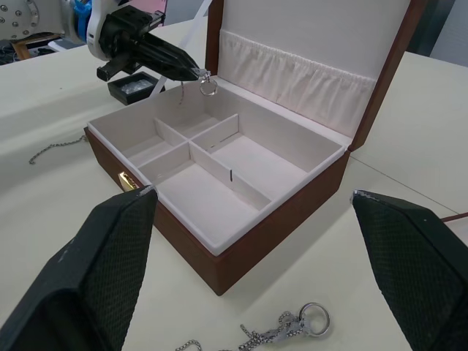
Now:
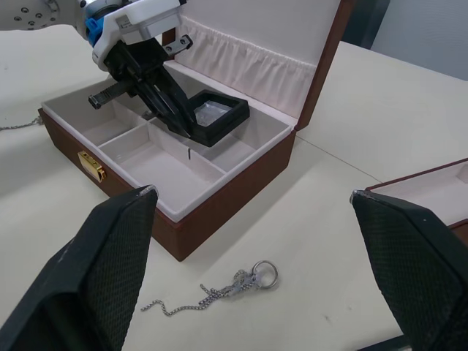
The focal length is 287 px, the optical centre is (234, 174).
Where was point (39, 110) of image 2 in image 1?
[85, 128]
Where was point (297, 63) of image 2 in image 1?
[352, 77]
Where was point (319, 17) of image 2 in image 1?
[381, 24]
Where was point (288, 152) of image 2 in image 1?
[340, 174]
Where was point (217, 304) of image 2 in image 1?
[259, 349]
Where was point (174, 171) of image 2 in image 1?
[215, 193]
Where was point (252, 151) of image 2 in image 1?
[302, 175]
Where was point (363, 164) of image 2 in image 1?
[429, 188]
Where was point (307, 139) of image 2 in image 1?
[361, 159]
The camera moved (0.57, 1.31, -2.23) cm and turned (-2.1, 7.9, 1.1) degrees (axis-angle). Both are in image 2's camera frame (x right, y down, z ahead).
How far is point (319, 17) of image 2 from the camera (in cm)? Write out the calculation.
Same point in image 1: (381, 24)
Lens distortion: small
With the camera's turn undone = (381, 24) rotated by (2.1, -7.9, -1.1) degrees = (334, 17)
Parallax in x = 334 - 319 = 15 px
Pixels from centre = 334 - 234 = 100 px
Depth = (focal length * move right - pixels from centre * move ahead) / parallax = (287 * 0.57 - 100 * (-2.23)) / 15 = (163.59 - (-223)) / 15 = 386.59 / 15 = 25.8 cm
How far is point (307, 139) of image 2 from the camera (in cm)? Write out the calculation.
Same point in image 1: (361, 159)
Lens distortion: small
With the camera's turn undone = (361, 159) rotated by (2.1, -7.9, -1.1) degrees = (316, 147)
Parallax in x = 316 - 307 = 9 px, too small to triangulate
Depth by eye ≈ 38.7 cm
